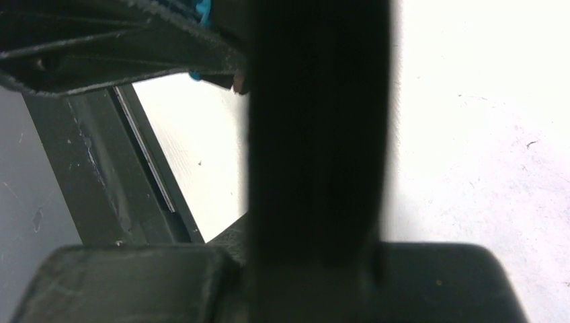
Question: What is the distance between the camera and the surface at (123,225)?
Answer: Roughly 35.6 centimetres from the viewpoint.

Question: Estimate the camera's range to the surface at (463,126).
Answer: I'd estimate 24.6 centimetres.

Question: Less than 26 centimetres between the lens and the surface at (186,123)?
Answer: No.

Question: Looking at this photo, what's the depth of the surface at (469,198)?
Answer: Around 24.5 centimetres.

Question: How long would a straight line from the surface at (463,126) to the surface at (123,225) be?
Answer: It's about 38.2 centimetres.

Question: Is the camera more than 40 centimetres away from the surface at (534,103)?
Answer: No.

